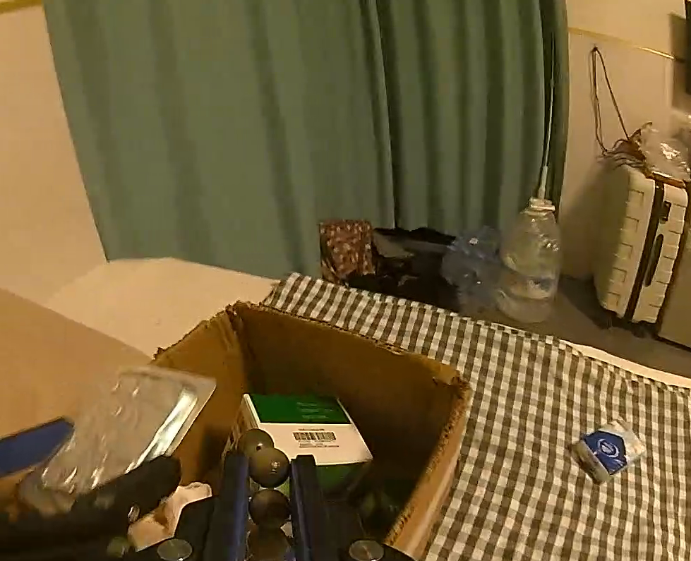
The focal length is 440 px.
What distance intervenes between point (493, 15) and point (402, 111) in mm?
674

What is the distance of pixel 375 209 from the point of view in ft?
7.184

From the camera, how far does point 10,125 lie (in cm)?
52.0

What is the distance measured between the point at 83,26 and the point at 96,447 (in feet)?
2.818

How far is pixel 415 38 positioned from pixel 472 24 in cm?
28.3

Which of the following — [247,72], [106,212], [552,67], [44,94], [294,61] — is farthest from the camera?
[552,67]

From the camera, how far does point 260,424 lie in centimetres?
29.7

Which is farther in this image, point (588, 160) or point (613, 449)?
point (588, 160)

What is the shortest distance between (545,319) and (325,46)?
1354mm

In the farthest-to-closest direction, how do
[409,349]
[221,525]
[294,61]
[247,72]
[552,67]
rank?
[552,67] > [294,61] > [247,72] > [409,349] > [221,525]

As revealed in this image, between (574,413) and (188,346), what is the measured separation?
0.407 metres

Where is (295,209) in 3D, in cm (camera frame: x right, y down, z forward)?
(-16.2, -23.8, 144.4)

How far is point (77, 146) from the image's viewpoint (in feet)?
2.294

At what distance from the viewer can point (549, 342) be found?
1.585ft

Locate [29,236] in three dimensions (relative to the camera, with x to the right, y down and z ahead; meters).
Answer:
(-0.522, -0.098, 0.592)

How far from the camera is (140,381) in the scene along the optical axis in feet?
0.635

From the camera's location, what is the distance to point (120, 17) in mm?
717

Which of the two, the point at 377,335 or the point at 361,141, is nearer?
the point at 377,335

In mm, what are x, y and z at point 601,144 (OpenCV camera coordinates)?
(1147, -637, 1621)

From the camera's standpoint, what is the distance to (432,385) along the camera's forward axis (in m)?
0.294

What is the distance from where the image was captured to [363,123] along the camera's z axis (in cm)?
195.7

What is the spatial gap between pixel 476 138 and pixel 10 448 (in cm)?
208.4

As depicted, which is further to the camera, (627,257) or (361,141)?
(361,141)
